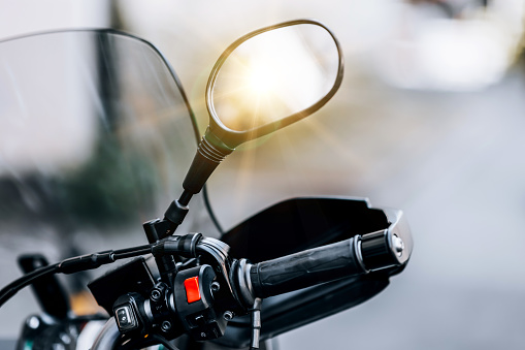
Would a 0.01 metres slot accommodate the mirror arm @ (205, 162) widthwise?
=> No
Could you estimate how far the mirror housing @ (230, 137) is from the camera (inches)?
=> Depth: 38.3 inches.
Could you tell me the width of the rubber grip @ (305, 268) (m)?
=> About 0.033 metres.
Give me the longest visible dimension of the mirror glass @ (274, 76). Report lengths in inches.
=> Roughly 6.2 inches at its longest.
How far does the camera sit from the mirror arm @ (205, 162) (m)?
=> Maybe 0.995 metres.
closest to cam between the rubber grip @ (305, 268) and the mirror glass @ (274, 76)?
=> The rubber grip is closest.
